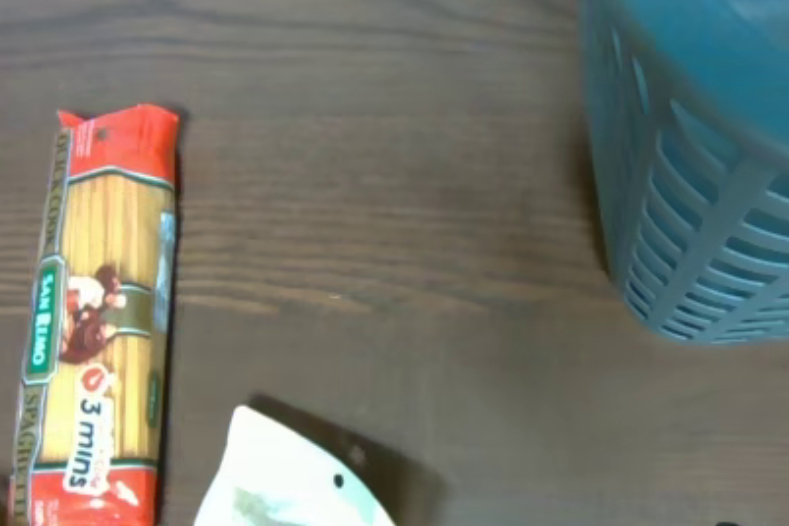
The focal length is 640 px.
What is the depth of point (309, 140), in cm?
43.6
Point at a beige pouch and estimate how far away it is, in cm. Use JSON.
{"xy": [285, 489], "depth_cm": 35.5}
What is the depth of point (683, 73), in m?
0.117
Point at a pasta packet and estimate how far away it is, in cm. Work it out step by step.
Position in the image: (95, 362)
Endpoints: (27, 352), (164, 363)
Span in pixels = sqrt((164 - 27)**2 + (363 - 352)**2) = 137 px
Real span ~ 7.8 cm
Depth = focal length * real span / span in pixels = 640 * 7.8 / 137 = 36.4 cm
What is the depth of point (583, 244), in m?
0.404
